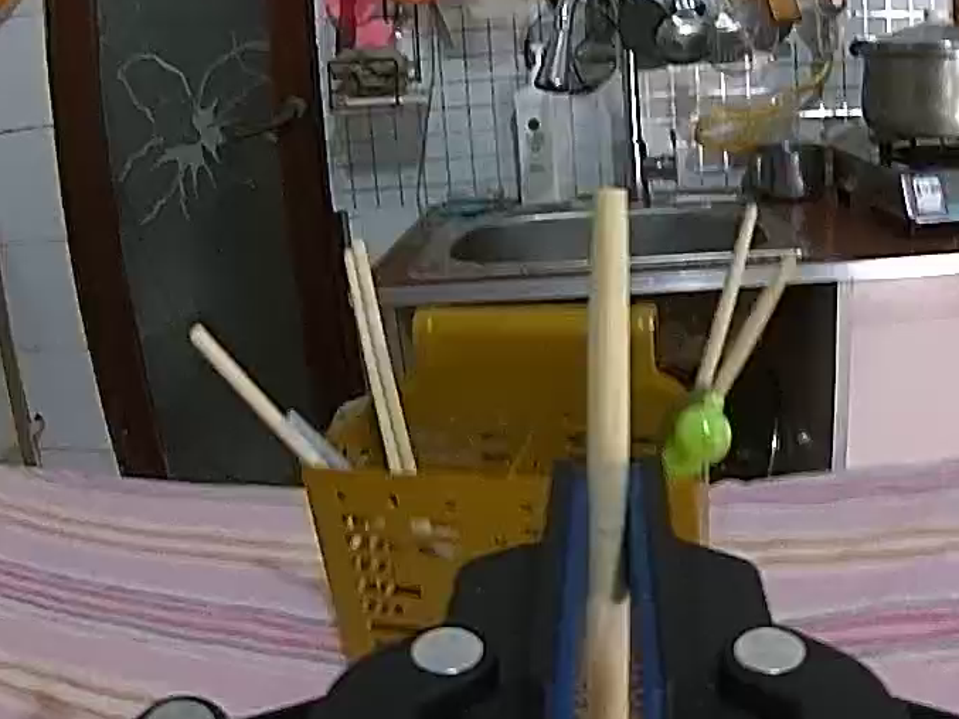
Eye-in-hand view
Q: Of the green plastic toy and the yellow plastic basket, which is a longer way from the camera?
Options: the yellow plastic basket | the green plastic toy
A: the yellow plastic basket
